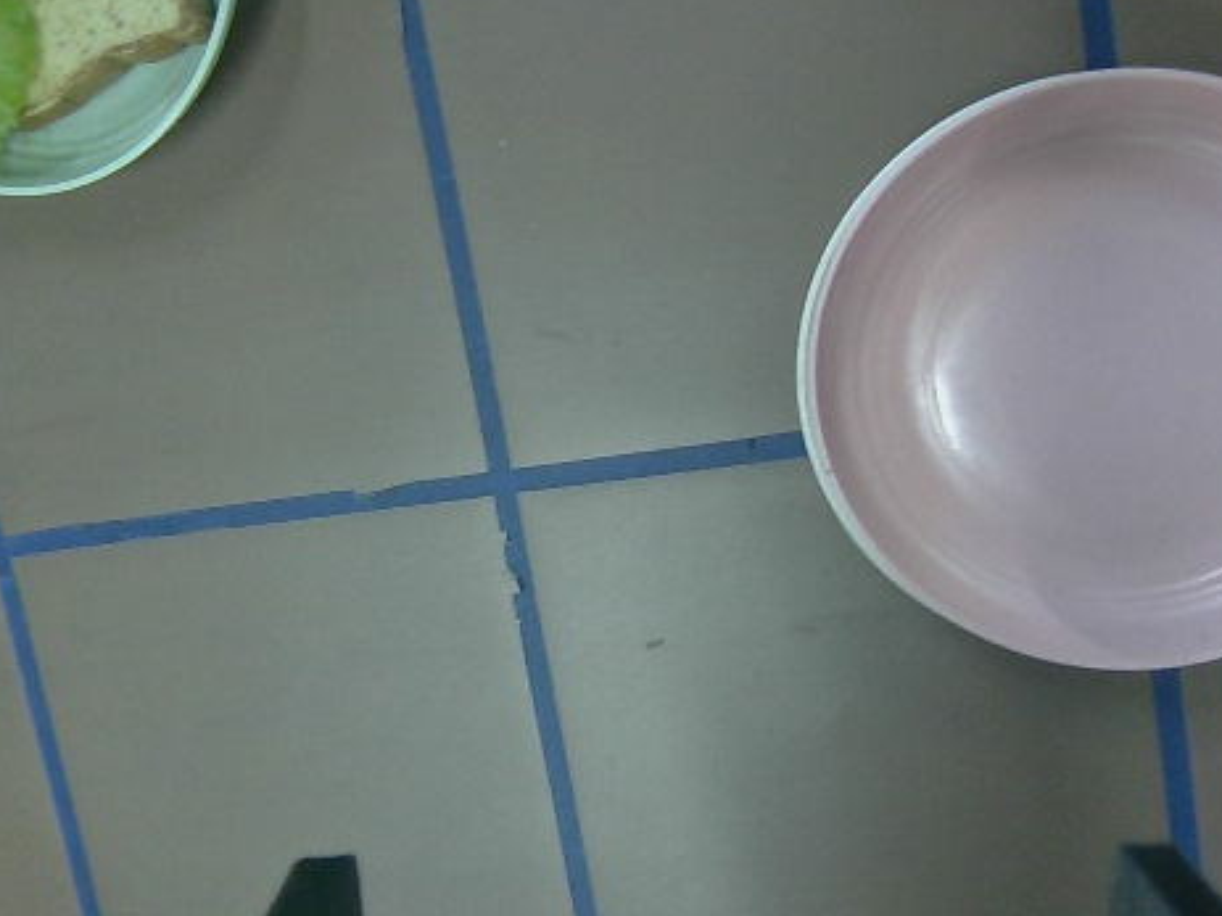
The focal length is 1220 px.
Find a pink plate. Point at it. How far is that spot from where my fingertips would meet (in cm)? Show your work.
Where the fingertips would meet: pixel (727, 876), depth ≈ 16.0 cm
Pink plate: pixel (1051, 320), depth ≈ 43.1 cm
Ahead = object depth − fingertip depth = 43.1 − 16.0 = 27.1 cm
Right of the fingertips ≈ 13.5 cm
Down from the fingertips ≈ -9.9 cm
Distance = √(ahead² + right² + down²) = √(27.1² + 13.5² + (-9.9)²) = 31.9 cm
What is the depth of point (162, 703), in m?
0.544
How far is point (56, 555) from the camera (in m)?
0.542
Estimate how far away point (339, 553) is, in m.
0.512
